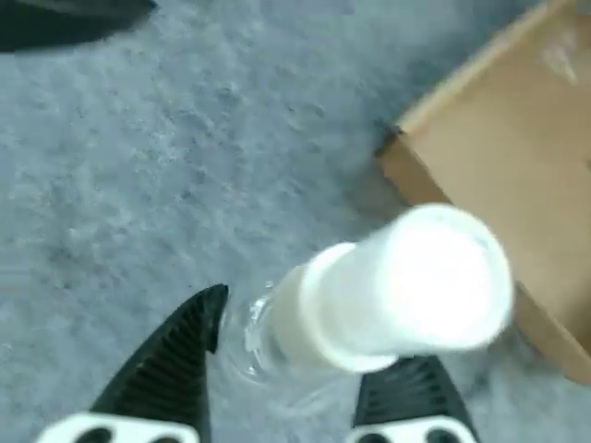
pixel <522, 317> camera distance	18.8cm.
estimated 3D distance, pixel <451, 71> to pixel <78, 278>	20.6cm.
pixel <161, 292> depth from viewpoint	18.5cm.
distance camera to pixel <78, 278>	18.1cm.
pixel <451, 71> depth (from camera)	21.7cm.
